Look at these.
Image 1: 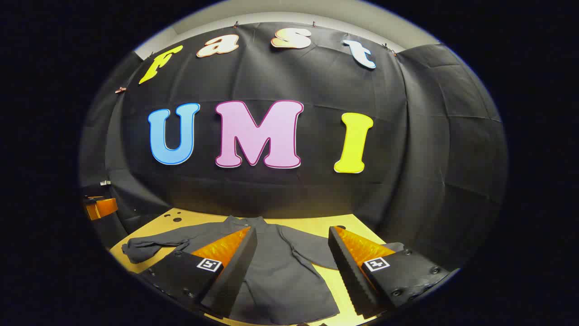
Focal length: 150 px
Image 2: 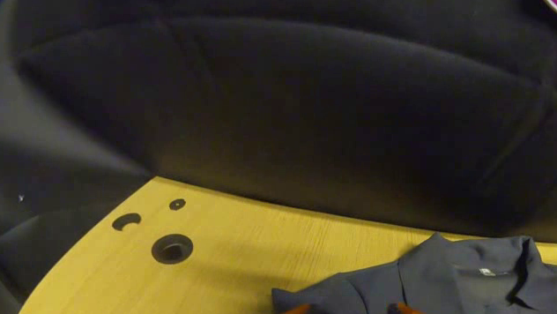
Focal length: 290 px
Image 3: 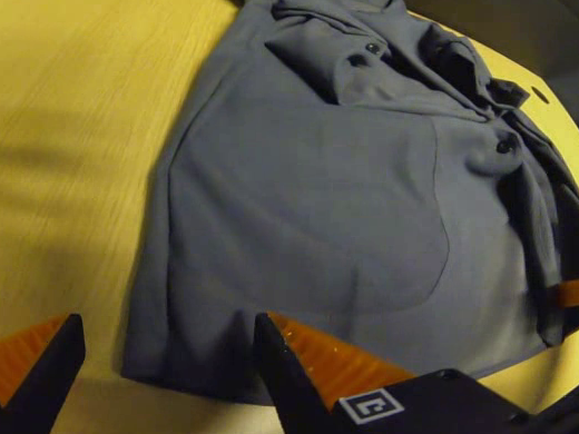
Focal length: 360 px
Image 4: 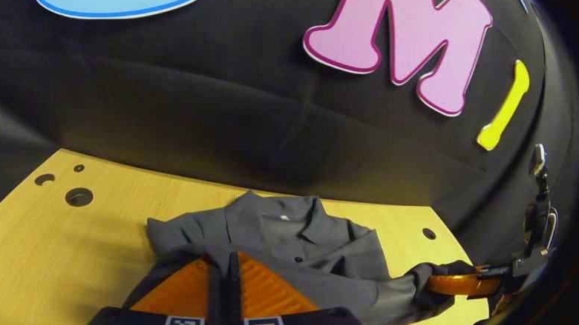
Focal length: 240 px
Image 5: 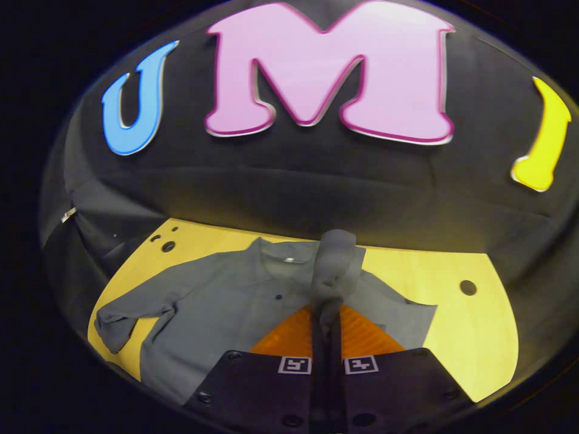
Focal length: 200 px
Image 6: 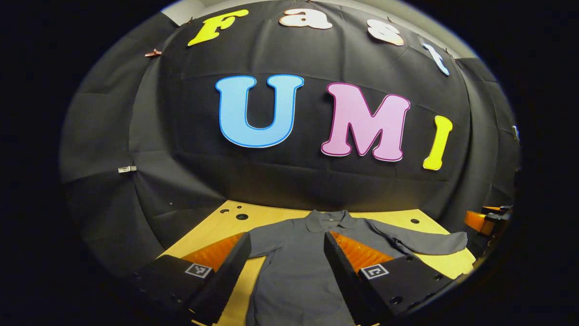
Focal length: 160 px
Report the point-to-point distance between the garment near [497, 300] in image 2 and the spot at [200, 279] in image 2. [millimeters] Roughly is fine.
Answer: 332 millimetres
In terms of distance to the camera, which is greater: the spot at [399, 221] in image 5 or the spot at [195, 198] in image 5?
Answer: The spot at [195, 198] in image 5
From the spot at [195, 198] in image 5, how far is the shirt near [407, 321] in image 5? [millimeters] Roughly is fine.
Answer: 584 millimetres
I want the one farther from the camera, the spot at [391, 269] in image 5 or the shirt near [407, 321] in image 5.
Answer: The spot at [391, 269] in image 5
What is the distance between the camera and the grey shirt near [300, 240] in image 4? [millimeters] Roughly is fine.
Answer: 426 millimetres
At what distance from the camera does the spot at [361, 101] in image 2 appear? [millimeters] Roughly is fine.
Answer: 221 millimetres
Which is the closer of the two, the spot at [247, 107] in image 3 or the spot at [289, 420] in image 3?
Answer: The spot at [289, 420] in image 3
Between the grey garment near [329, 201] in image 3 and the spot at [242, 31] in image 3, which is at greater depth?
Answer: The spot at [242, 31] in image 3
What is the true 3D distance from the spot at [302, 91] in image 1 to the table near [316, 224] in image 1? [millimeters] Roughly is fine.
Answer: 758 millimetres
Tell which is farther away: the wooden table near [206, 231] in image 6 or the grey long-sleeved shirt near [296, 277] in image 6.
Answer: The wooden table
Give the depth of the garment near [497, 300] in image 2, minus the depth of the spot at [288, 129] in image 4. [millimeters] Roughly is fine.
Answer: -164 millimetres
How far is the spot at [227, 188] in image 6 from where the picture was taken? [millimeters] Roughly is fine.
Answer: 695 millimetres
